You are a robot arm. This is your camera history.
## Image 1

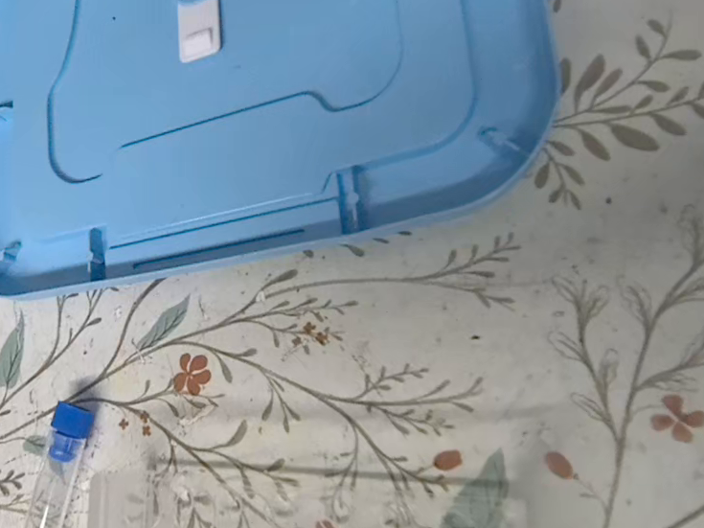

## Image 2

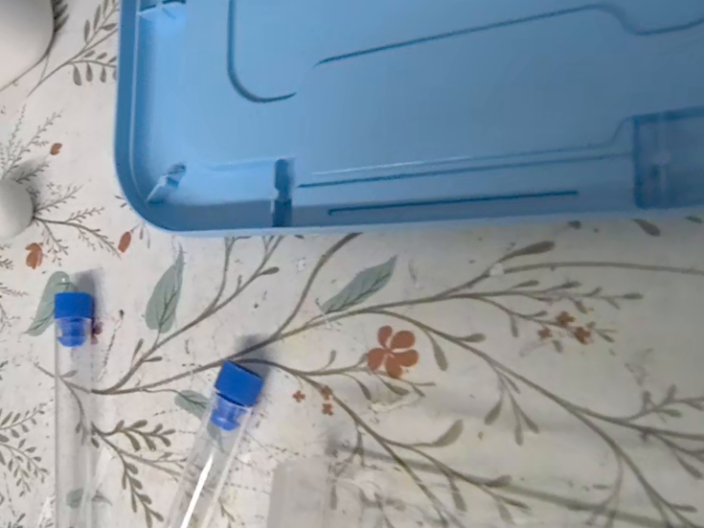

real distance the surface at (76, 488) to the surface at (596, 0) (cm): 23.9
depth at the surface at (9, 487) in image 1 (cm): 24.7
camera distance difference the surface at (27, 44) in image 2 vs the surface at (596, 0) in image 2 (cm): 5.8
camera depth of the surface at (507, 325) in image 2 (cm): 20.5
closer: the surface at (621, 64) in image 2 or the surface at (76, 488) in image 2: surface at (621, 64) in image 2
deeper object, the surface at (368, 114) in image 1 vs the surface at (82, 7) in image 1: surface at (82, 7) in image 1
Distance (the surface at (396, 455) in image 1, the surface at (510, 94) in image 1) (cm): 11.8
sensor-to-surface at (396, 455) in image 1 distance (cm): 22.0
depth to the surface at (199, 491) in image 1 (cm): 23.1
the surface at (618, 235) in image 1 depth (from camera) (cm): 22.2
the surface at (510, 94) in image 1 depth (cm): 23.4
